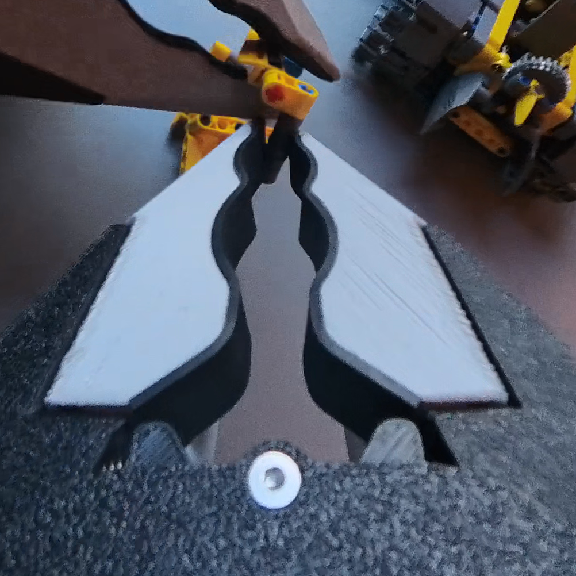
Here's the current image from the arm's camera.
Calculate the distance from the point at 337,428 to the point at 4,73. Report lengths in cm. 18.0 centimeters
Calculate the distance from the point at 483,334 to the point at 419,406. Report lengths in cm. 1.8 centimeters
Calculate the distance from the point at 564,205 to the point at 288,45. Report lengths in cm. 24.9 centimeters
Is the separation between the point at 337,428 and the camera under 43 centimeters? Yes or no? yes
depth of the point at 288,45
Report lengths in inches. 4.7 inches
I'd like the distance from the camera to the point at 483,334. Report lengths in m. 0.078 meters
